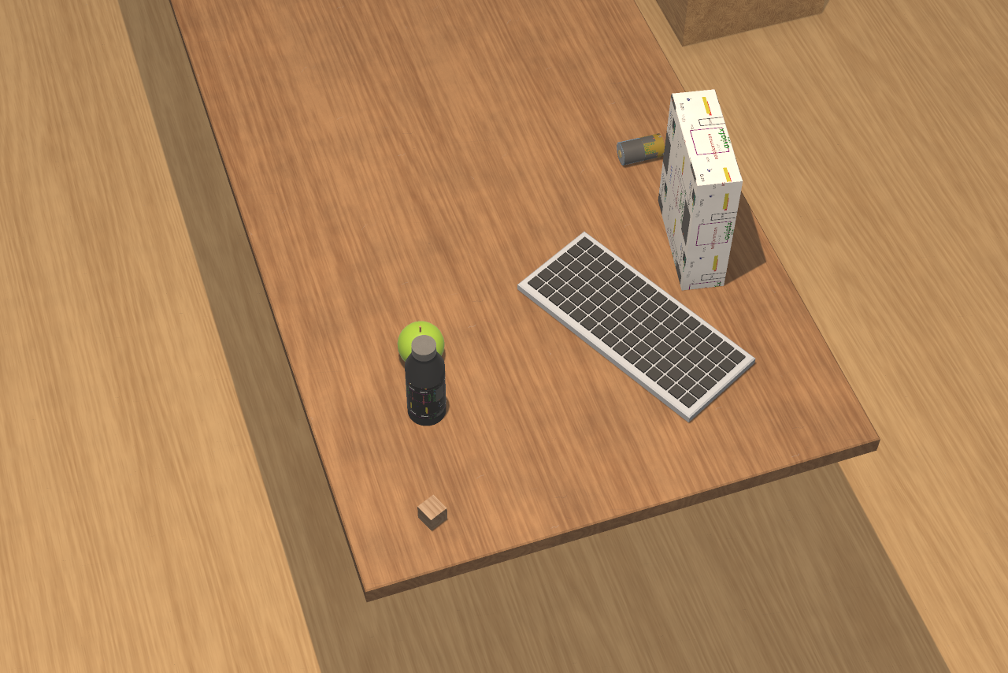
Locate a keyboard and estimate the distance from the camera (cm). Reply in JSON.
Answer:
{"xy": [636, 325], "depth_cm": 222.9}

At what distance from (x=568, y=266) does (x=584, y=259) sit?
25 mm

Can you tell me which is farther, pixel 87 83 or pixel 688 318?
pixel 87 83

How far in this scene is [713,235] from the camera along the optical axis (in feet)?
7.205

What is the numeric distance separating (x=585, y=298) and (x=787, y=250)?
4.012 feet

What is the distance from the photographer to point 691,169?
2135 mm

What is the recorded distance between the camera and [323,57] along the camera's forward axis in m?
2.535

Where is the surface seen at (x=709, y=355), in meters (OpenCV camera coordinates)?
(0.263, 0.024, 2.199)

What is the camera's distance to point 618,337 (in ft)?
7.274

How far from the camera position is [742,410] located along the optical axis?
7.115ft

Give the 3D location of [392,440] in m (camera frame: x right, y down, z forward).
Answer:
(-0.139, 0.130, 2.137)

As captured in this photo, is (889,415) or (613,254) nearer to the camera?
(613,254)

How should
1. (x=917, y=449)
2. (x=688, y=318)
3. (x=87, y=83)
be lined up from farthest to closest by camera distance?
(x=87, y=83) → (x=917, y=449) → (x=688, y=318)

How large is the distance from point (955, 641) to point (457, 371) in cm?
116.3

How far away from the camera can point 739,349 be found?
2.208 m

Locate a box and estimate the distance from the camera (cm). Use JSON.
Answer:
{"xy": [698, 189], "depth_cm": 211.9}

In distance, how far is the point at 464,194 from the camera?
2.379 metres

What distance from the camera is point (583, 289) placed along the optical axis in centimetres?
226.0

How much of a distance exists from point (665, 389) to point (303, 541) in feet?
3.364
